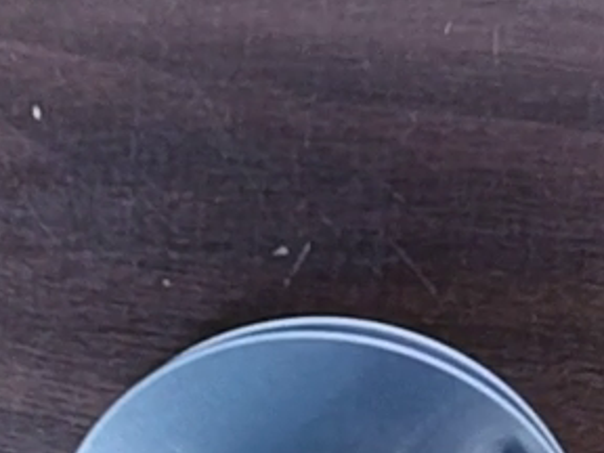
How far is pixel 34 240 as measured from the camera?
11.4 centimetres

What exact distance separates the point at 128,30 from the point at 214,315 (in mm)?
50

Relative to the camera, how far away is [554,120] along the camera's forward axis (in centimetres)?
10.1

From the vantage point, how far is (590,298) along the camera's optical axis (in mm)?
98

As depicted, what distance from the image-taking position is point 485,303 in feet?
0.33

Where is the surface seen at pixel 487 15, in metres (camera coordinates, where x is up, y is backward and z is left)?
(0.033, -0.105, -0.028)

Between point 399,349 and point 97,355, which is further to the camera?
point 97,355

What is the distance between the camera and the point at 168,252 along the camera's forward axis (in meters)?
0.11

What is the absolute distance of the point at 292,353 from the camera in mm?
91

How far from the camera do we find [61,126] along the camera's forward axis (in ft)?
0.38

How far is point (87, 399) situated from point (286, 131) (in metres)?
0.05

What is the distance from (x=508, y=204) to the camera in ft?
0.33

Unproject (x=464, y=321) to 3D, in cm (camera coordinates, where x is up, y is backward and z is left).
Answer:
(-1.4, -10.0, -2.4)

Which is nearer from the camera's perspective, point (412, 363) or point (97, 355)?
point (412, 363)

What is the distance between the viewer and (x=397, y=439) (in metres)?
0.09

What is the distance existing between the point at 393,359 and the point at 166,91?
2.21 inches

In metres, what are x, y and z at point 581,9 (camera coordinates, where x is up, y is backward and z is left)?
(0.035, -0.102, -0.043)

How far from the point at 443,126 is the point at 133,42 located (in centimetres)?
5.2

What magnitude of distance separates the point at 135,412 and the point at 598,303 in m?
0.07

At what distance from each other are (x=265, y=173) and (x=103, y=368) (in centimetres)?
4.0
